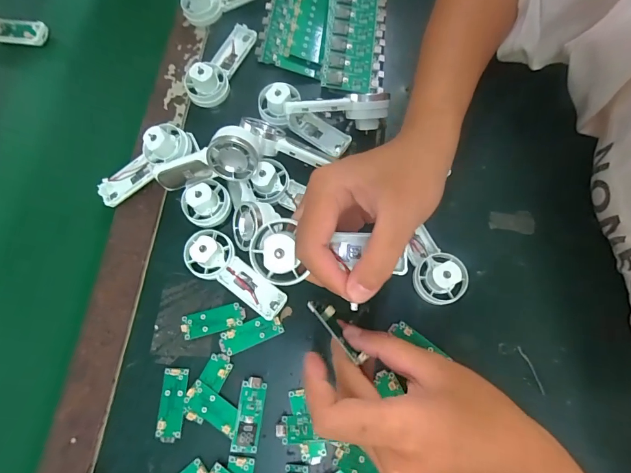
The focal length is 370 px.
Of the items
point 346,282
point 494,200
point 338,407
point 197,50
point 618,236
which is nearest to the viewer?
point 338,407

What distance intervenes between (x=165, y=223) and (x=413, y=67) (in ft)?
0.93

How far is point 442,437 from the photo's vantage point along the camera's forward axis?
0.578 ft

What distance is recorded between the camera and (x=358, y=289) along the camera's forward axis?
20.5 centimetres

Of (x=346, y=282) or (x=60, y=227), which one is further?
(x=60, y=227)

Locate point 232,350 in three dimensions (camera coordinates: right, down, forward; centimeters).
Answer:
(-6.6, 9.0, 29.0)

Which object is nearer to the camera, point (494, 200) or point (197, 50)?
point (494, 200)

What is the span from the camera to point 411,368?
208mm

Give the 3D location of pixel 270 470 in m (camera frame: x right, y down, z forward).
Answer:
(-0.033, 0.172, 0.269)

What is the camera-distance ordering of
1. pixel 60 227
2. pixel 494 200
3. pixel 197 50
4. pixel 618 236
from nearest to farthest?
pixel 618 236
pixel 494 200
pixel 197 50
pixel 60 227

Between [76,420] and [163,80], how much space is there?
0.31 m

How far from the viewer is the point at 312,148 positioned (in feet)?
1.06

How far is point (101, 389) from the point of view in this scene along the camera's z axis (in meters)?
0.29

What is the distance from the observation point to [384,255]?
195mm

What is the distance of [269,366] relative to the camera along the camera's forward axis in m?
0.29

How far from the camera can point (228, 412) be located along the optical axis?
277 millimetres

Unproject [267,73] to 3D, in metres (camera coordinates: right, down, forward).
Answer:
(-0.047, -0.162, 0.364)

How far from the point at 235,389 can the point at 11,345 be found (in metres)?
0.35

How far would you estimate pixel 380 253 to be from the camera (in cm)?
19.5

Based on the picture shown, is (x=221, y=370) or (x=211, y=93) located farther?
(x=211, y=93)

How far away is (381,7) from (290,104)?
6.13 inches

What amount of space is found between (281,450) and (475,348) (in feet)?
0.55

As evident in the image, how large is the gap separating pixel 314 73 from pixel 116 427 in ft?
1.14
